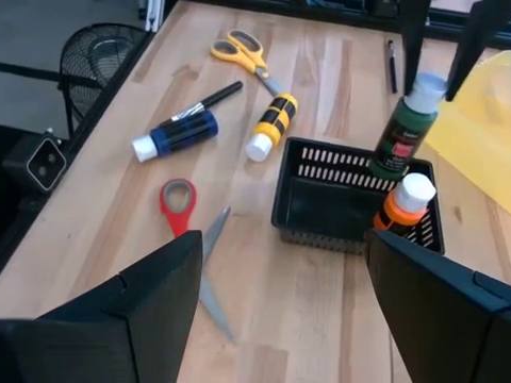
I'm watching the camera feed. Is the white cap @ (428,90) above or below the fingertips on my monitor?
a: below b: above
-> b: above
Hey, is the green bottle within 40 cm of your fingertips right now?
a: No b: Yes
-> b: Yes
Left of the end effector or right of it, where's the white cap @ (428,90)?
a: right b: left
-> a: right
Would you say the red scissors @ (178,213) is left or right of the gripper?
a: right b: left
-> b: left
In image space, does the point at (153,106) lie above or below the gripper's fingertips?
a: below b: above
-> b: above
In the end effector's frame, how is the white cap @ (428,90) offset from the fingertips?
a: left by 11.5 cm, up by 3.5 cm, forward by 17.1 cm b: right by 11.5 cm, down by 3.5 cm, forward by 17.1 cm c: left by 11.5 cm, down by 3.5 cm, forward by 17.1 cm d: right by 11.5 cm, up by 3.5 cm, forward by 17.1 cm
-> d: right by 11.5 cm, up by 3.5 cm, forward by 17.1 cm
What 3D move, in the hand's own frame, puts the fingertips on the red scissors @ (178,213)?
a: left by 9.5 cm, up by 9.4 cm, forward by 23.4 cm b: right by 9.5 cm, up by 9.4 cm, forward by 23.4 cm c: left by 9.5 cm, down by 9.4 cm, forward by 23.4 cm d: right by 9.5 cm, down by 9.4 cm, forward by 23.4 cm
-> c: left by 9.5 cm, down by 9.4 cm, forward by 23.4 cm
